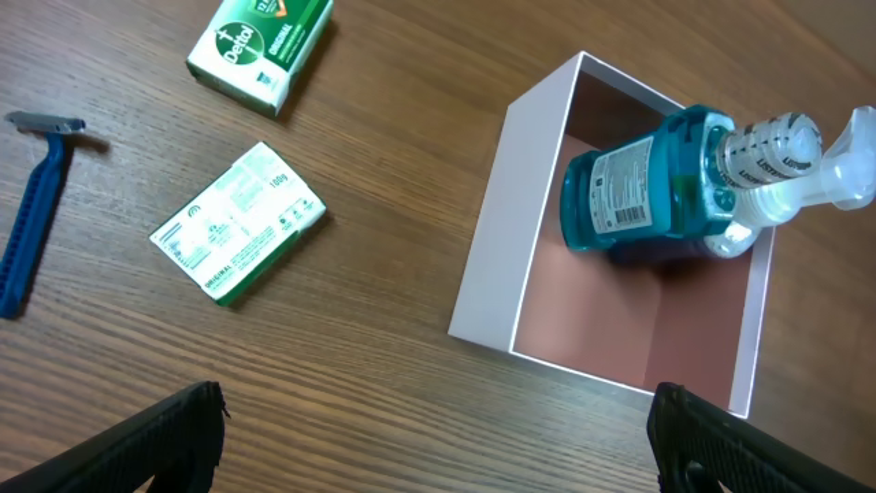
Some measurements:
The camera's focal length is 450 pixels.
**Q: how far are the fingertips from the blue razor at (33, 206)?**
About 272 mm from the blue razor at (33, 206).

